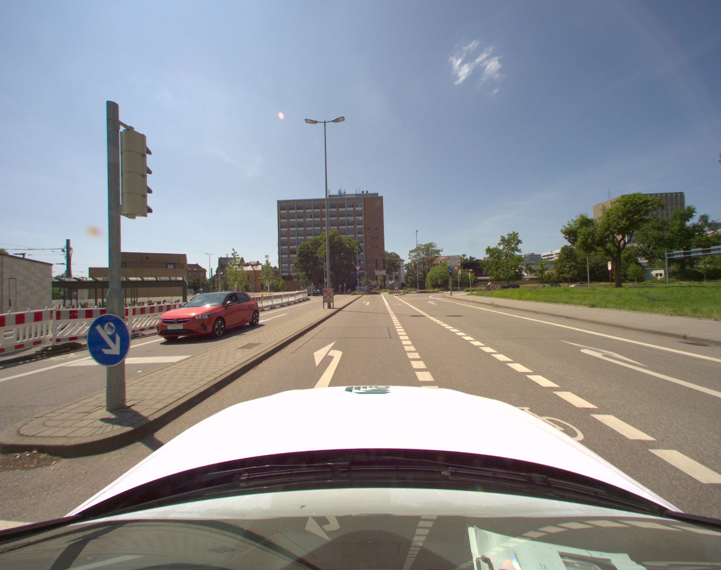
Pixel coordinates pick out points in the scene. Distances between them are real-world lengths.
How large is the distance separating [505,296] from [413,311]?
1363 cm

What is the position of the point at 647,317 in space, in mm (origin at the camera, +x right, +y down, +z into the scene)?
(11197, 1254, 10618)

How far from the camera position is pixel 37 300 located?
36.1ft

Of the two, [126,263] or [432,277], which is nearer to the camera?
[126,263]

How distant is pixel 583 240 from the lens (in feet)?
108

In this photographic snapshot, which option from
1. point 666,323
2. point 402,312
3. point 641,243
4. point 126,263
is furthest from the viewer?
point 641,243

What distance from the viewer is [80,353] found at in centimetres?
757

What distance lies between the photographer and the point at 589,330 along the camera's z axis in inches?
358

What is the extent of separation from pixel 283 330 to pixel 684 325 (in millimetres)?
12924

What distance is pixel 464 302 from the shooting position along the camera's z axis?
81.2 feet

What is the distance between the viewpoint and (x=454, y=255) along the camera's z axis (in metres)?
35.7

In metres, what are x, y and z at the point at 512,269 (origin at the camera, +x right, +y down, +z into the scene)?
(40.73, -4.15, 72.89)

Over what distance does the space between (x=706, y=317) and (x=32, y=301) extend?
24.8 meters

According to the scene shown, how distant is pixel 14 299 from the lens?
9.60 meters

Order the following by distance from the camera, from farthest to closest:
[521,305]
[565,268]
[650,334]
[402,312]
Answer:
[565,268]
[521,305]
[402,312]
[650,334]

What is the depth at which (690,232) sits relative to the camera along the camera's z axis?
66579mm

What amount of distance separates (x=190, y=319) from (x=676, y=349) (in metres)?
12.7

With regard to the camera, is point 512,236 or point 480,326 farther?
point 512,236

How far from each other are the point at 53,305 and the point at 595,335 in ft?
69.0

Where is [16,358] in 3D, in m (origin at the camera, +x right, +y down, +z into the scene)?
(-9.51, 2.00, 7.72)

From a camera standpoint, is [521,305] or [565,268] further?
[565,268]

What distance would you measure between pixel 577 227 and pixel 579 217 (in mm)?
1341

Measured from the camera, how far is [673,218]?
69750 millimetres
